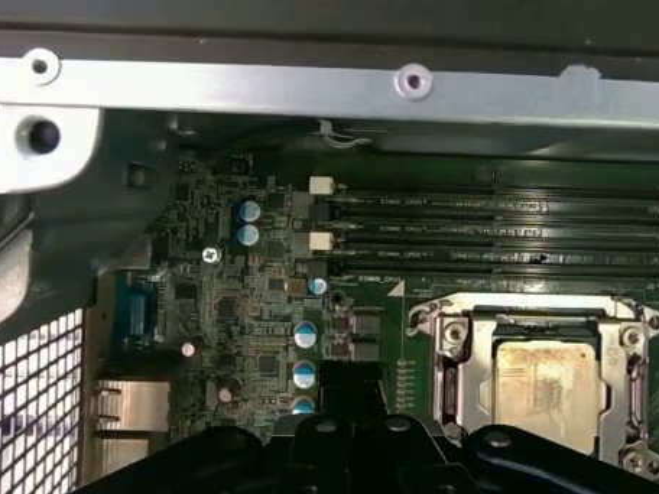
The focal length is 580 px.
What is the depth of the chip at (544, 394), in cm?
22.7
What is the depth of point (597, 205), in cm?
22.6
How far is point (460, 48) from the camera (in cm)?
7.8
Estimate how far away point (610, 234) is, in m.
0.225
